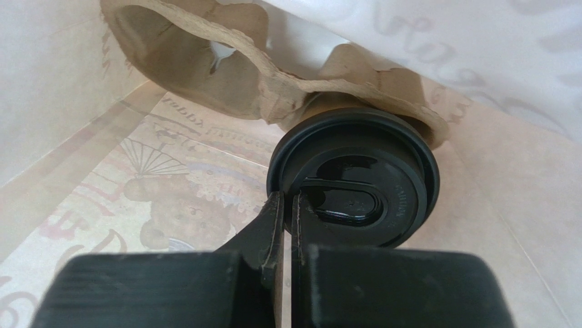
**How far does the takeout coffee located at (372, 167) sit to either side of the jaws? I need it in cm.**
From here, 4 cm right.

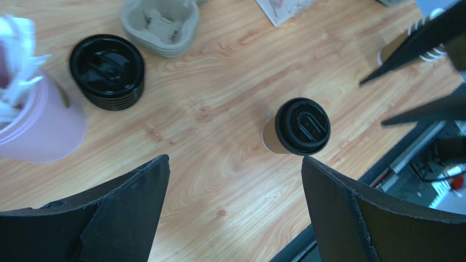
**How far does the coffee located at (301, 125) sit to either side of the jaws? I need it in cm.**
From here, 9 cm right.

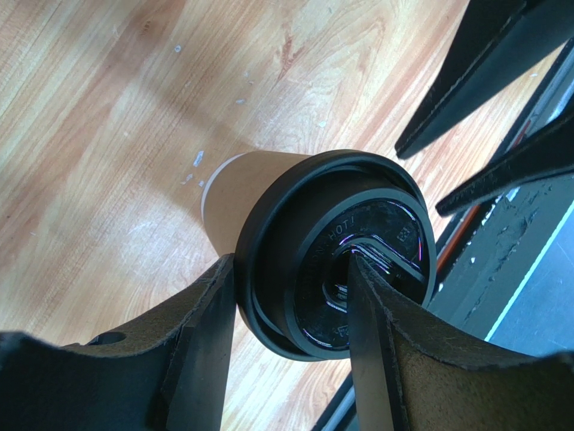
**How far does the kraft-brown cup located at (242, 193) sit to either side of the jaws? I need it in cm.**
From here, 2 cm left.

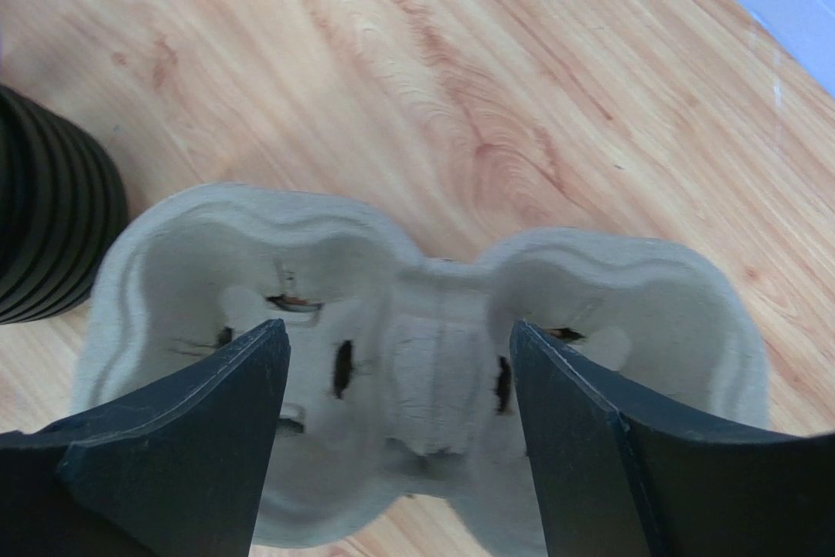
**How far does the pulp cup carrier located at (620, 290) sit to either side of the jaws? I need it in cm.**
From here, 8 cm right.

